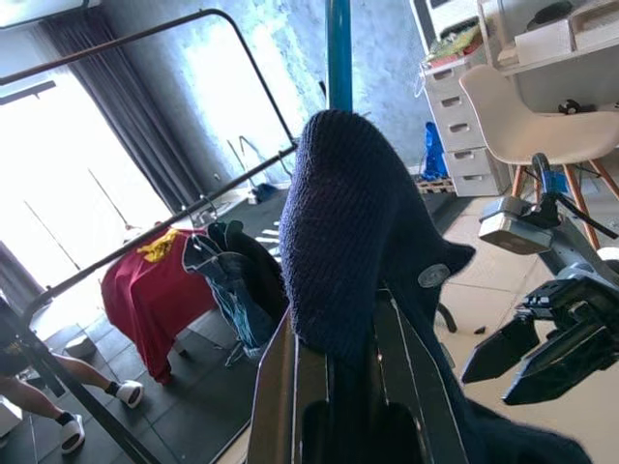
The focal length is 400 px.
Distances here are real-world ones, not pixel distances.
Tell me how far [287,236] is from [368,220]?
0.055 feet

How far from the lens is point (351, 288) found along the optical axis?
0.075 m

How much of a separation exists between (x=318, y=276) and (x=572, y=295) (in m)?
0.286

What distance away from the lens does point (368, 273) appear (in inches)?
3.03

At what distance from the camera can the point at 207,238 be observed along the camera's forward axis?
0.974 metres

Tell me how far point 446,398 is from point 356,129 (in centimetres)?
5.3

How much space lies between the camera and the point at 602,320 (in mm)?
264

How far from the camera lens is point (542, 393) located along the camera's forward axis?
0.257 m

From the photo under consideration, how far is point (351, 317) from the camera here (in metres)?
0.074

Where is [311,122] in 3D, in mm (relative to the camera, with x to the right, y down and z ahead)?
(0, -23, 83)

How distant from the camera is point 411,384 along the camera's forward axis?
0.216ft

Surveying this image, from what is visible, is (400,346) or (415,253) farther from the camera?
(415,253)

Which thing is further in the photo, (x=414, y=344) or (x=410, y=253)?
(x=410, y=253)

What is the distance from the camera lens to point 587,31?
1.435 m

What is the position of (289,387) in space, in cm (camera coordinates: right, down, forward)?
(-0.4, 2.7, 6.7)

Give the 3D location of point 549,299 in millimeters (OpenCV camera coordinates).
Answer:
(178, 52, 289)

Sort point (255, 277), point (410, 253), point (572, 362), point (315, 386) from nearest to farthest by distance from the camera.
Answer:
point (315, 386) → point (410, 253) → point (572, 362) → point (255, 277)

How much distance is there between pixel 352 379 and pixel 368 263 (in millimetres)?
22

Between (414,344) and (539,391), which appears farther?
(539,391)

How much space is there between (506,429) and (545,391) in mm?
164

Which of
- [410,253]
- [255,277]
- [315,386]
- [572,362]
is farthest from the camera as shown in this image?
[255,277]

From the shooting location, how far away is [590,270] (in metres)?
0.296
